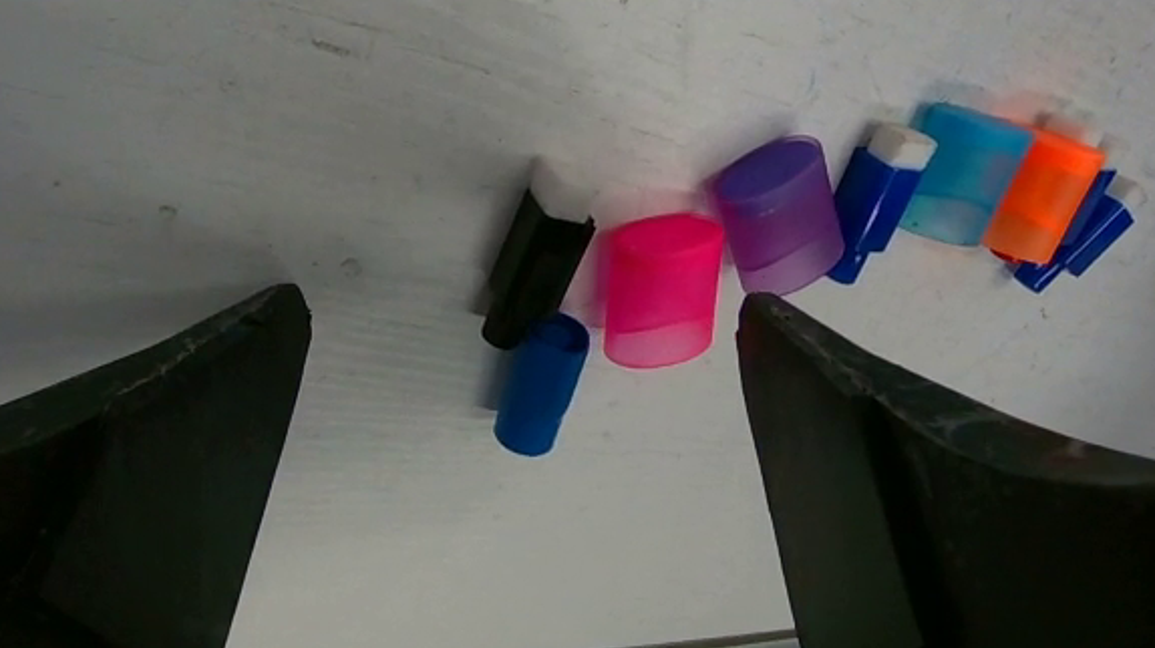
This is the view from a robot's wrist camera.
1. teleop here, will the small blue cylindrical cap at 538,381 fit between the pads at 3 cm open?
Yes
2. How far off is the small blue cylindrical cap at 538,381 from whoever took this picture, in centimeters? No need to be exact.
Close to 17 cm.
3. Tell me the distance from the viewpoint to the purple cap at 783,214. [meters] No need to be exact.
I'd say 0.17 m.
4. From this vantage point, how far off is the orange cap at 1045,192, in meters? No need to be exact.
0.19 m or so.
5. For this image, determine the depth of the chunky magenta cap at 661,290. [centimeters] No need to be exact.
17 cm, roughly.
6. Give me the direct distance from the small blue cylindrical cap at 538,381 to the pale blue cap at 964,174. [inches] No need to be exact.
It comes to 4 in.
